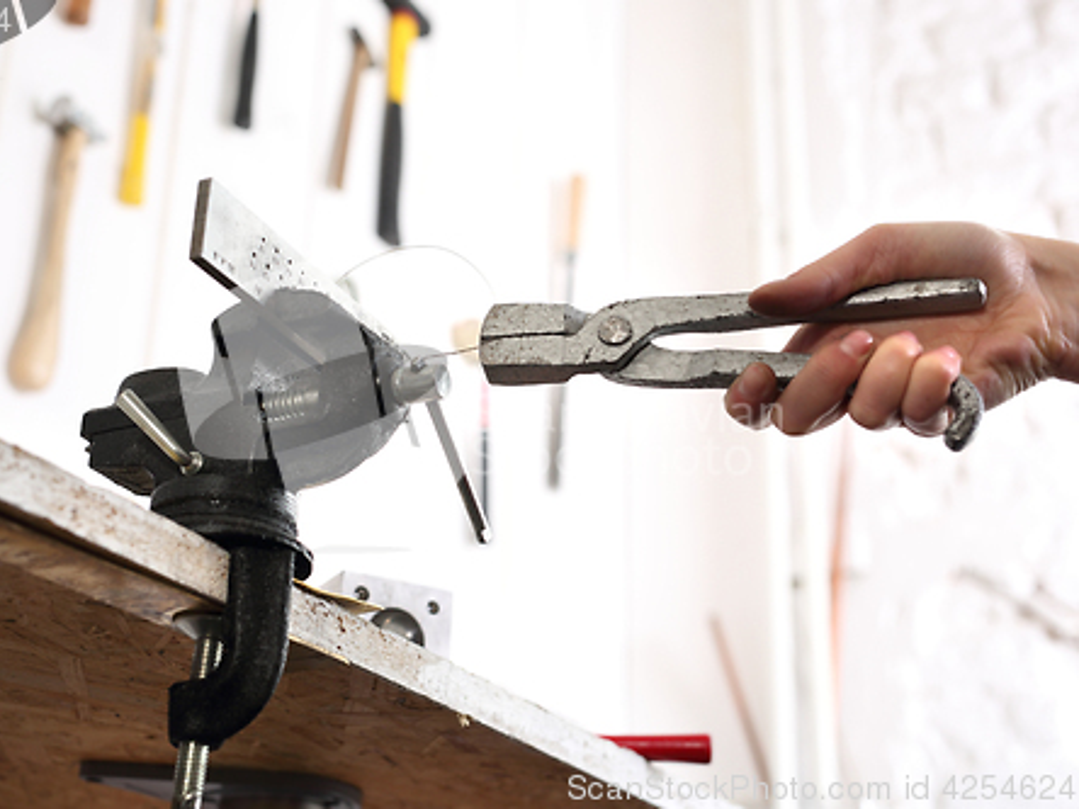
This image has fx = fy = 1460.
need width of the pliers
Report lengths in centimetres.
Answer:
Side to side, the width of the pliers is about 4.5 cm.
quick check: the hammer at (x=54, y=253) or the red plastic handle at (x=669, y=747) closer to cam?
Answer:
The hammer at (x=54, y=253) and the red plastic handle at (x=669, y=747) differ in depth, and the closer of them is the red plastic handle.
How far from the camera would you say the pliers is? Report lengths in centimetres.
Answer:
Relative to the camera, the pliers sits at a depth of 76.1 cm.
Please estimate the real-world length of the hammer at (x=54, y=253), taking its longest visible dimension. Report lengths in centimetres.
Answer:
Tip to tip, the hammer at (x=54, y=253) measures about 21.9 cm.
